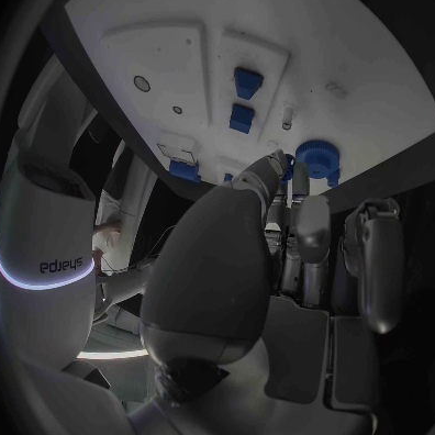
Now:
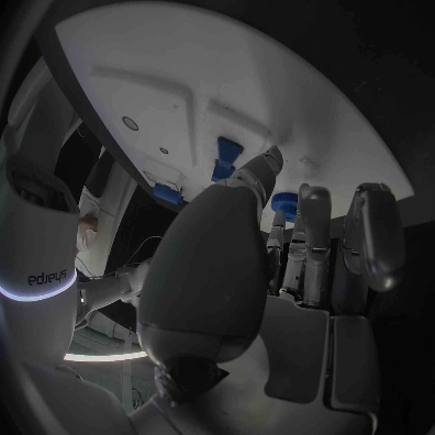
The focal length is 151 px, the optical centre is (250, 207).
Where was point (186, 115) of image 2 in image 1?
[199, 50]
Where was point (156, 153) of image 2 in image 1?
[170, 117]
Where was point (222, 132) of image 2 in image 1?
[239, 60]
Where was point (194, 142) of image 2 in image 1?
[209, 90]
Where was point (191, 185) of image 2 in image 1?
[207, 154]
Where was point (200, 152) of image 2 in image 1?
[216, 103]
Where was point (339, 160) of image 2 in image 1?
[367, 82]
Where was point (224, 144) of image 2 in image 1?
[242, 76]
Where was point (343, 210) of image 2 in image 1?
[374, 157]
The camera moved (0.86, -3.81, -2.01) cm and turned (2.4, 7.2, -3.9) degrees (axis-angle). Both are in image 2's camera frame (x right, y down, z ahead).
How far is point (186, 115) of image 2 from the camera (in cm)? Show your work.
Same point in image 1: (199, 50)
Lens distortion: too large to triangulate
Depth ≈ 11.0 cm
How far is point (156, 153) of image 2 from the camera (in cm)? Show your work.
Same point in image 1: (170, 117)
Lens distortion: too large to triangulate
Depth ≈ 18.0 cm
